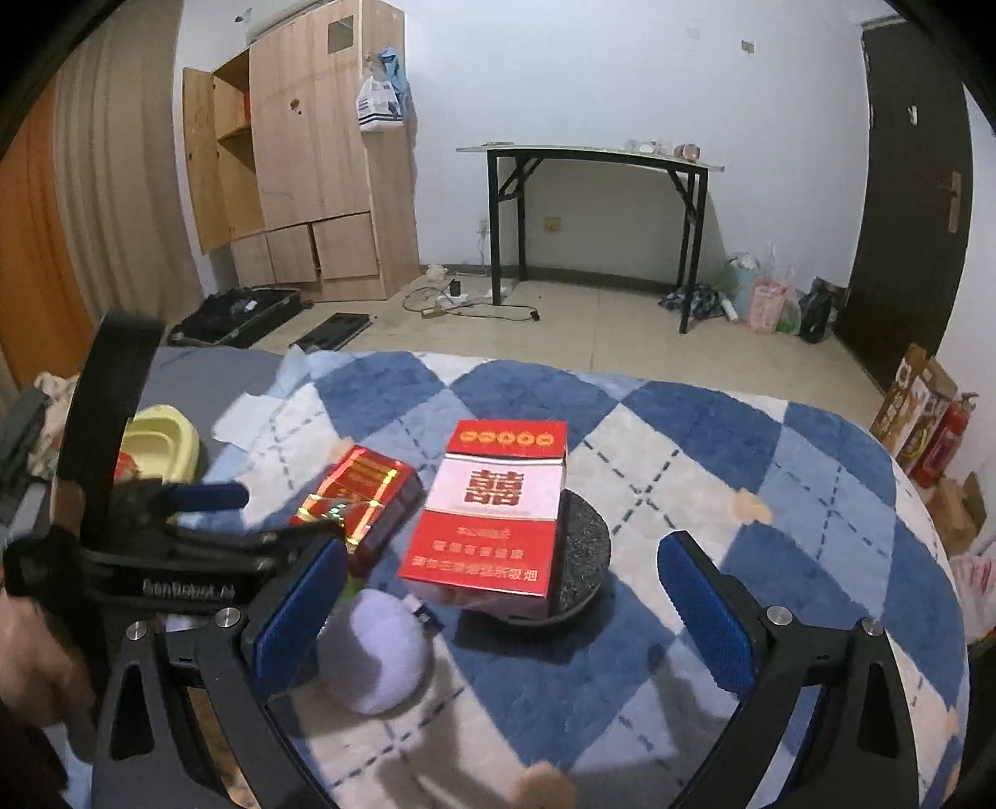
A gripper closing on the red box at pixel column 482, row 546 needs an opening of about 5.8 cm.
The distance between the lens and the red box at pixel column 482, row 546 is 15.0 cm.
